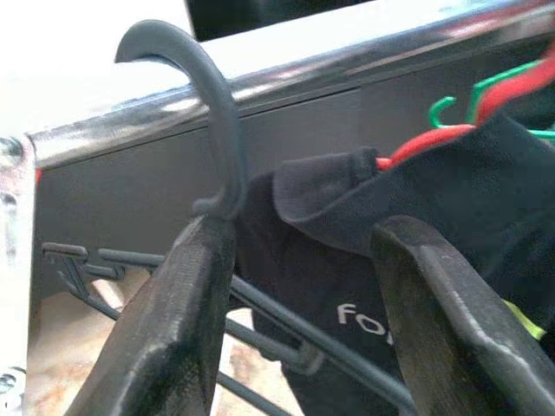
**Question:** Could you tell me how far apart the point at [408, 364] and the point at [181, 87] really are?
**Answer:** 9.7 centimetres

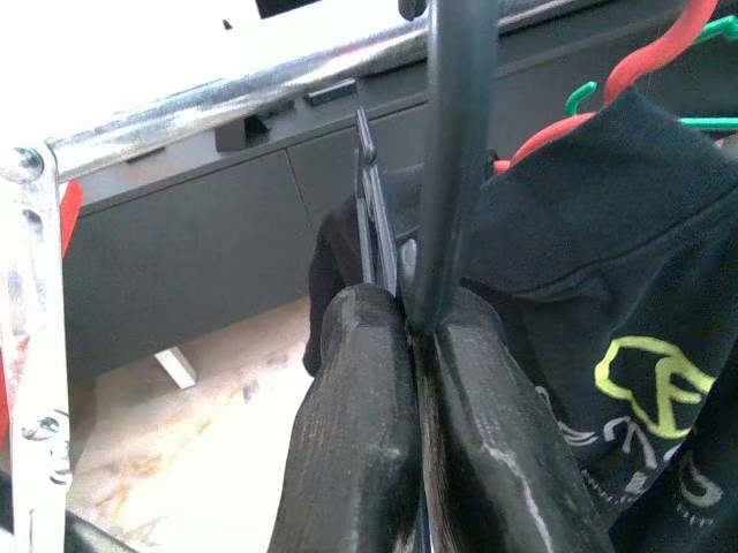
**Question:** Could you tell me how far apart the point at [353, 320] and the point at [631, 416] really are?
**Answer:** 17.8 centimetres

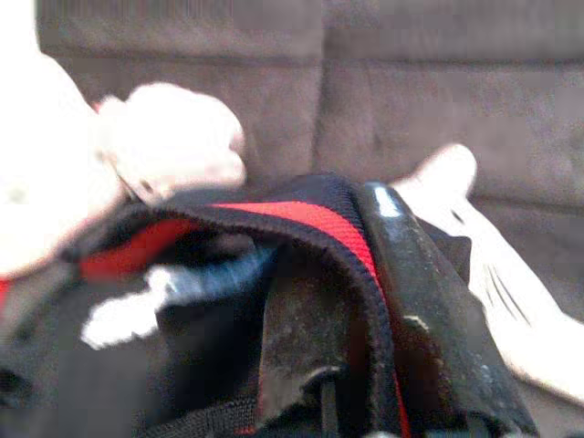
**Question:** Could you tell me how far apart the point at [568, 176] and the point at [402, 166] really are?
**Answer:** 34.1 centimetres

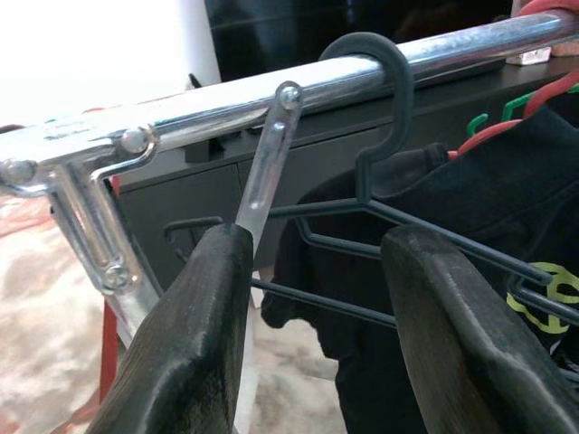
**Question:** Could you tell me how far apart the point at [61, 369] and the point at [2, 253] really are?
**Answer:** 14.2 centimetres

